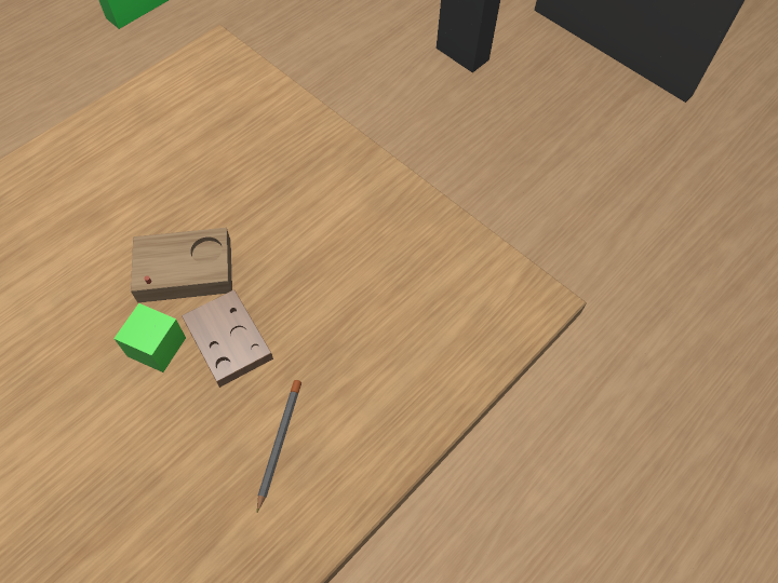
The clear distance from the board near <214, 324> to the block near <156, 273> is 0.6 cm.
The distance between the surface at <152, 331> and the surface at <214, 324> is 6.2 cm.
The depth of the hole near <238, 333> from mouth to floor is 0.4 cm.
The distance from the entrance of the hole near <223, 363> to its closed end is 0.8 cm.
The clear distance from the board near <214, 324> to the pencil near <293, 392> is 3.4 cm.
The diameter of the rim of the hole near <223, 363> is 1.5 cm.
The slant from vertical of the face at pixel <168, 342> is 1 deg.
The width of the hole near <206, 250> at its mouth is 3.3 cm.
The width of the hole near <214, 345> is 0.9 cm.
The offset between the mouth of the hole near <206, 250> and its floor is 0.8 cm.
